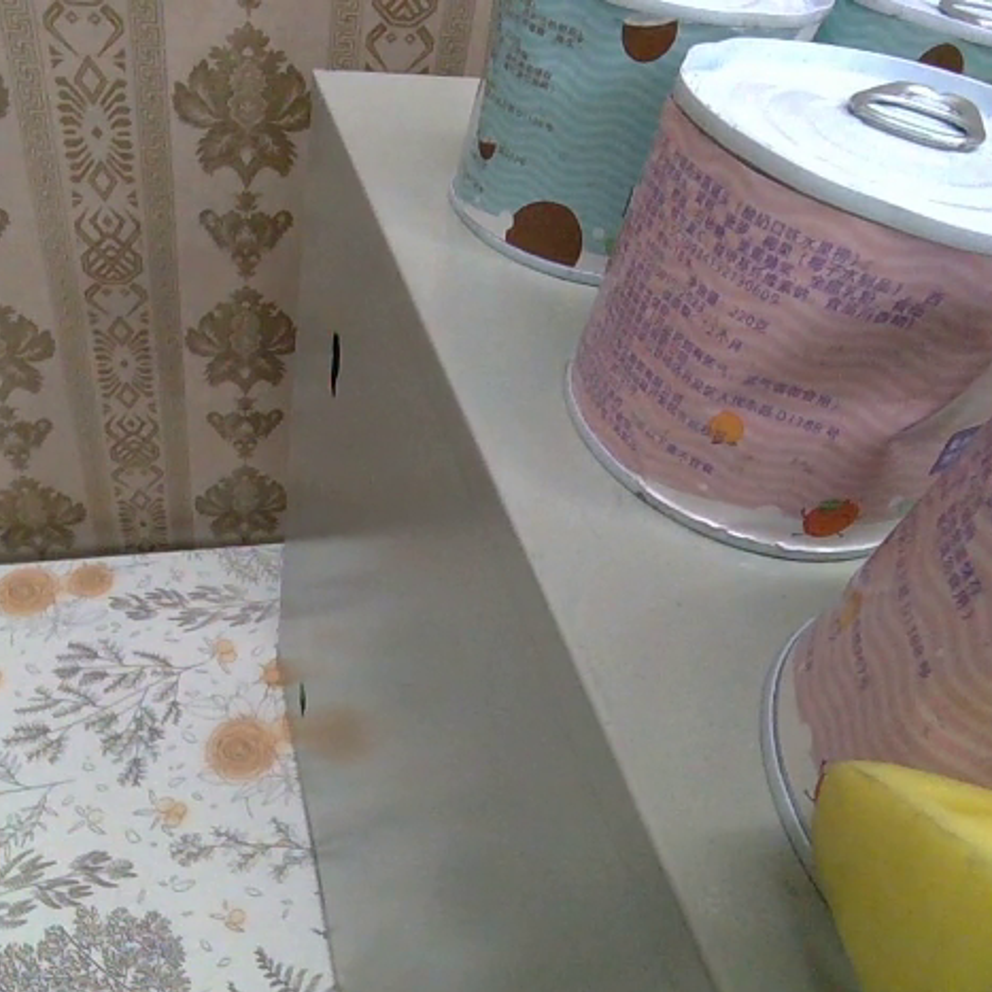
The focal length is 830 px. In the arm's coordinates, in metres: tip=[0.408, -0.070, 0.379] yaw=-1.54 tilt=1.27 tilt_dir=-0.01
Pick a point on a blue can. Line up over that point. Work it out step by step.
Blue can: pixel (583, 73)
Spot straight below the gripper: below the picture
Gap right in the picture ~ 0.034 m
Gap up in the picture ~ 0.144 m
Picture right, in the arm's axes = (cos(yaw), sin(yaw)) = (cos(-1.54), sin(-1.54)) = (0.031, -1.000)
Picture up, in the arm's axes = (-sin(yaw), cos(yaw)) = (1.000, 0.031)
Move = gap right * picture right + gap up * picture up = 0.034 * (0.031, -1.000) + 0.144 * (1.000, 0.031) = (0.145, -0.030) m
Goal = tip + move = (0.408, -0.070) + (0.145, -0.030) = (0.553, -0.100) m
Length of the move = sqrt(0.145**2 + (-0.030)**2) = 0.148 m
Already lined up (within 0.02 m)? 0.148 >= 0.02, so no
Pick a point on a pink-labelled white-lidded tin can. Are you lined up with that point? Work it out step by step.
Pink-labelled white-lidded tin can: pixel (799, 345)
Spot straight below the gripper: below the picture
Gap right in the picture ~ 0.057 m
Gap up in the picture ~ 0.061 m
Picture right, in the arm's axes = (cos(yaw), sin(yaw)) = (cos(-1.54), sin(-1.54)) = (0.031, -1.000)
Picture up, in the arm's axes = (-sin(yaw), cos(yaw)) = (1.000, 0.031)
Move = gap right * picture right + gap up * picture up = 0.057 * (0.031, -1.000) + 0.061 * (1.000, 0.031) = (0.063, -0.055) m
Goal = tip + move = (0.408, -0.070) + (0.063, -0.055) = (0.471, -0.125) m
Length of the move = sqrt(0.063**2 + (-0.055)**2) = 0.084 m
Lined up (within 0.02 m)? 0.084 >= 0.02, so no
